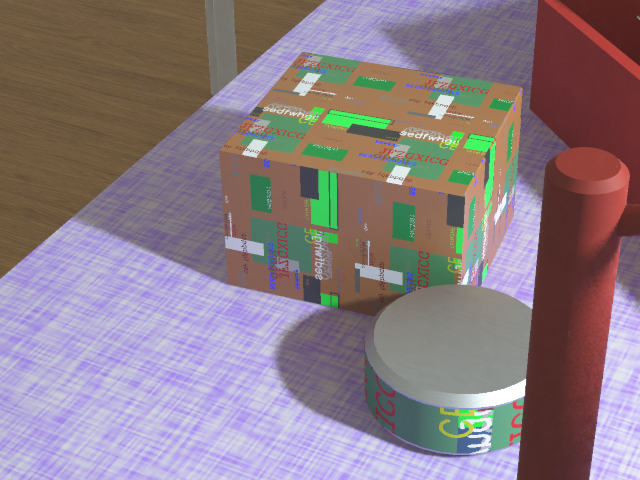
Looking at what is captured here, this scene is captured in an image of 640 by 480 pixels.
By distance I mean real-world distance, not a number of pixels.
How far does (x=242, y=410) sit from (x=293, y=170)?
11.4 cm

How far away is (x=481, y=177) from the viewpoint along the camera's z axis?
0.641 metres

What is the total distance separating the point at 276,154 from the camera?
64.6cm

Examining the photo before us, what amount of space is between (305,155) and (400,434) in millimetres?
140

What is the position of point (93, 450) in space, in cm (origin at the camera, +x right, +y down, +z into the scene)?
(-9.9, 9.2, 60.0)

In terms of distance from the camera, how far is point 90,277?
0.705 m

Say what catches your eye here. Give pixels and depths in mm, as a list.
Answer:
- can (449,368): 587 mm

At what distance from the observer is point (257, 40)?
2.561 metres

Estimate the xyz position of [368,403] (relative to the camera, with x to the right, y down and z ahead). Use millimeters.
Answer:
(22, 73, 612)

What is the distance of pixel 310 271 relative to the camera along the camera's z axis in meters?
0.672

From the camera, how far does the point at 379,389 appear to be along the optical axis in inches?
23.39

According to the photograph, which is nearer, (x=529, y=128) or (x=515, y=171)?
(x=515, y=171)

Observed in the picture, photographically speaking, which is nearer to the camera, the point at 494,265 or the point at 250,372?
the point at 250,372

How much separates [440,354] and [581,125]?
241mm

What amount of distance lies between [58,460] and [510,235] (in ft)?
0.891

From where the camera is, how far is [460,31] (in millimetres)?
929

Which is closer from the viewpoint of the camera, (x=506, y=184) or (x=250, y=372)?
(x=250, y=372)

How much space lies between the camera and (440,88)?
0.697 metres
